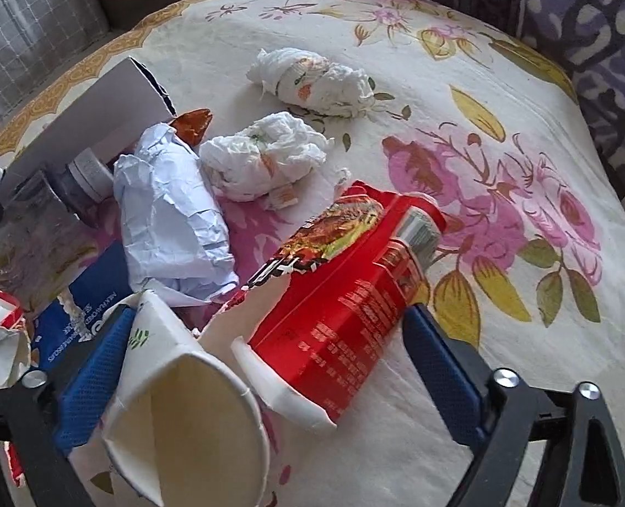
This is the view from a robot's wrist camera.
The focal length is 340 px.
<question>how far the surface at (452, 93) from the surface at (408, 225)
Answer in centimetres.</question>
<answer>14</answer>
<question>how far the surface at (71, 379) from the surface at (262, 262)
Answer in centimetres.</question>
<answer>11</answer>
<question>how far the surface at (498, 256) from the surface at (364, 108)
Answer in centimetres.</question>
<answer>12</answer>
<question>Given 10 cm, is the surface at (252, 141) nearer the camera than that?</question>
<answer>no</answer>
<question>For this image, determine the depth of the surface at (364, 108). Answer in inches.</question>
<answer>8</answer>
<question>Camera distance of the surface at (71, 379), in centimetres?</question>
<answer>6</answer>
